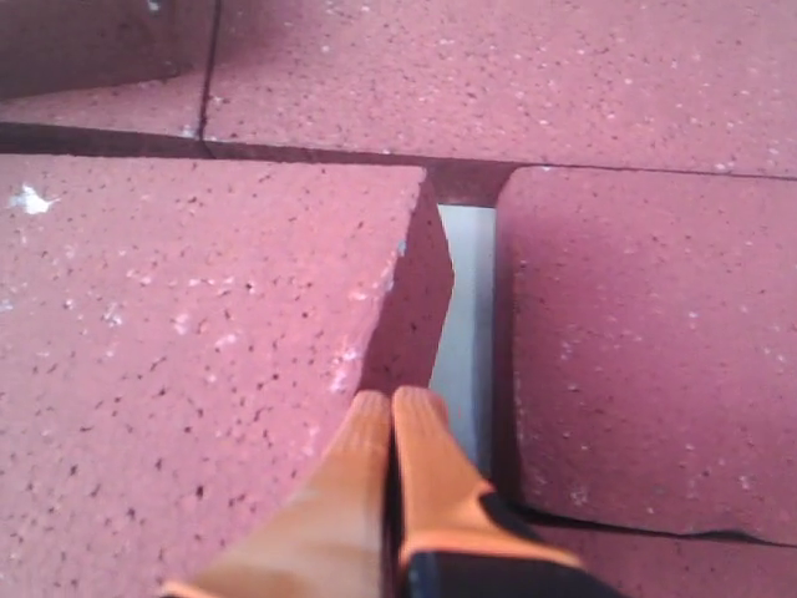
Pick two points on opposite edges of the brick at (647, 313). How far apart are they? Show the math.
Physical size ≈ 11.6 cm
Edges: (645, 528), (649, 173)
Apparent size = √((649 - 645)² + (528 - 173)²) = 355 px
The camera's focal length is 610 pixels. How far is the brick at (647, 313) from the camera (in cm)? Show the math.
Distance from the camera = focal length · physical size / apparent size = 610 · 11.6 / 355 = 19.9 cm
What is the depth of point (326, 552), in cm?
6.6
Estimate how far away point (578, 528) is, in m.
0.191
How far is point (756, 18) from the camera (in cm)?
22.8
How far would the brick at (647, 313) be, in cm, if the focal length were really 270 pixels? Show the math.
Distance from the camera = focal length · physical size / apparent size = 270 · 11.6 / 355 = 8.8 cm
